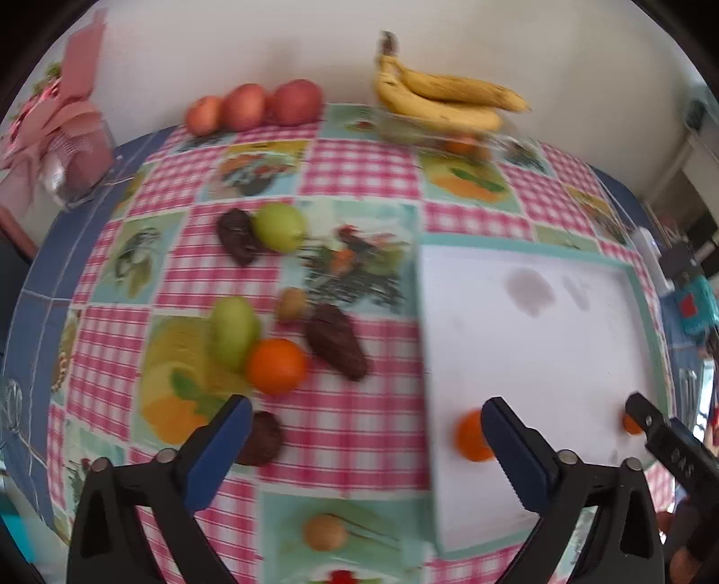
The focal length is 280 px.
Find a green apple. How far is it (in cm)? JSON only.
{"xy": [279, 227], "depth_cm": 19.4}
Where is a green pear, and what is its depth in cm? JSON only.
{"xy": [234, 333], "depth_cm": 15.8}
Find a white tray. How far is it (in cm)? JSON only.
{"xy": [539, 351], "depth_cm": 19.3}
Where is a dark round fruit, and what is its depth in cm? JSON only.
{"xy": [263, 438], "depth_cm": 14.1}
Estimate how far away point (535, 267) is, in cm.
22.5
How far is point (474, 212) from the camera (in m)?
0.24
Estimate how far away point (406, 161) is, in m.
0.27
